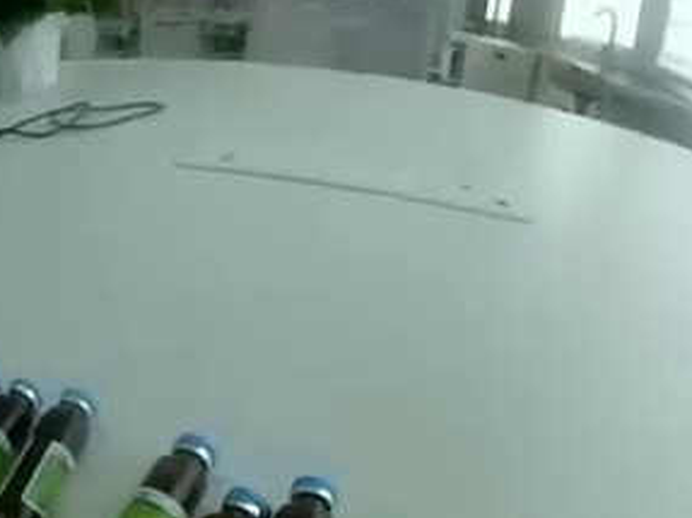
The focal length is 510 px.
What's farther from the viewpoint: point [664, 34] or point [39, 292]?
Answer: That's point [664, 34].
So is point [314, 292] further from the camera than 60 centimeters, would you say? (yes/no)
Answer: no
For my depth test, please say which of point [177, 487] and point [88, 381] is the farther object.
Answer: That would be point [88, 381].
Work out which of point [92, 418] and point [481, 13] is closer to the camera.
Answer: point [92, 418]
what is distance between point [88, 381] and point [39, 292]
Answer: About 8.1 centimeters.
